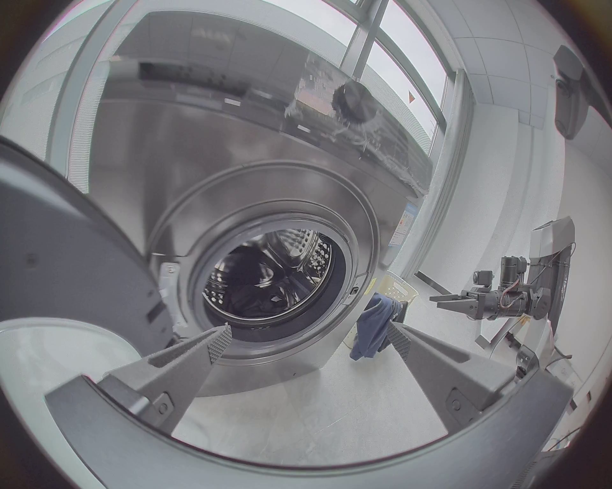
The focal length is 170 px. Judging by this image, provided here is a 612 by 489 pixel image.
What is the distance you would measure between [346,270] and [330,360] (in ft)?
1.904

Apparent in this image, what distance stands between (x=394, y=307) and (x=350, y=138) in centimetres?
64.8

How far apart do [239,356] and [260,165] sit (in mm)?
394

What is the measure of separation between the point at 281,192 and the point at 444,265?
253.4 centimetres

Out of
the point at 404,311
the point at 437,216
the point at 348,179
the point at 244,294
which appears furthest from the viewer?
the point at 437,216

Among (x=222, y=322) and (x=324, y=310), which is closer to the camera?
(x=222, y=322)

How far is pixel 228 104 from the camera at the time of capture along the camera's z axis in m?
0.120

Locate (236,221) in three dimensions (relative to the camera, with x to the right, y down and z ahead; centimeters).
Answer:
(-8.6, -2.8, 19.3)

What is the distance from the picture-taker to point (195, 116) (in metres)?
0.113

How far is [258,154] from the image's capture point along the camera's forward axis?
0.161 metres

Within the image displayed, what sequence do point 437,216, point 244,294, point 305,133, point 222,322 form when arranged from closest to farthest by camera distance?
1. point 305,133
2. point 222,322
3. point 244,294
4. point 437,216

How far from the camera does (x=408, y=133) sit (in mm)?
239

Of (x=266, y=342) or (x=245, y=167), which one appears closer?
(x=245, y=167)

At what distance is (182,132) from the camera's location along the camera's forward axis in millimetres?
115

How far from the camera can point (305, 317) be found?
0.403 m

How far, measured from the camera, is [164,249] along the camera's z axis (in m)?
0.164

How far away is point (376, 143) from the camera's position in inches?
8.17

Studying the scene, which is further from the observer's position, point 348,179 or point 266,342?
point 266,342

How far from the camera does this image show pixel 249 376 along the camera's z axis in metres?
0.379

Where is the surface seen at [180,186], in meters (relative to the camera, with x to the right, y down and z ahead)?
(-0.129, -0.060, 0.140)

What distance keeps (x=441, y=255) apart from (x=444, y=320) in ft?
3.263

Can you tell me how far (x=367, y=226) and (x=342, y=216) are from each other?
0.066 meters

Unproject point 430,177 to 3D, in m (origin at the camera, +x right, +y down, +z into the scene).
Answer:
(0.295, -0.159, 0.319)
